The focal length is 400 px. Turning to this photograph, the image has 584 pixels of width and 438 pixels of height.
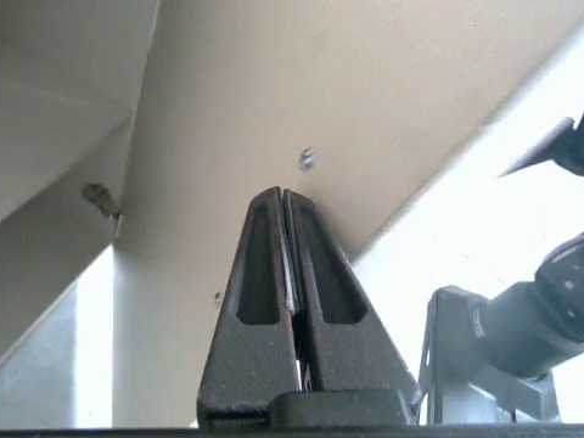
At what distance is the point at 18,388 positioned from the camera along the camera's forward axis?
0.569 meters

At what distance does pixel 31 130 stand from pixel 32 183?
80 millimetres

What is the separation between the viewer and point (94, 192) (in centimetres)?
55.6

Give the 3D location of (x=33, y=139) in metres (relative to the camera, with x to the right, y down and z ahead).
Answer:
(-0.275, -0.085, 0.394)

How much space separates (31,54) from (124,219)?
248mm

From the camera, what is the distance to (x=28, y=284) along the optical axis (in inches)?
20.73

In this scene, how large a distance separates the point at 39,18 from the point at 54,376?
21.03 inches

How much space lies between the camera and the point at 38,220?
1.930 ft

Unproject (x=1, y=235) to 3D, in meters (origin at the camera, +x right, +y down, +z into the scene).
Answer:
(-0.437, 0.025, 0.551)

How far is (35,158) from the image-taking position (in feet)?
1.245

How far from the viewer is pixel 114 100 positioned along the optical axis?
1.564 ft

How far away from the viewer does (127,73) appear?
456 millimetres

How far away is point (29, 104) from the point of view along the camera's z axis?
0.423 m

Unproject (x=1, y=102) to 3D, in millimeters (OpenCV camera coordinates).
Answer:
(-323, -130, 408)

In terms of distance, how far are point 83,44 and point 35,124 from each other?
12.0cm

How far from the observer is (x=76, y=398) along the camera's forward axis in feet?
2.015
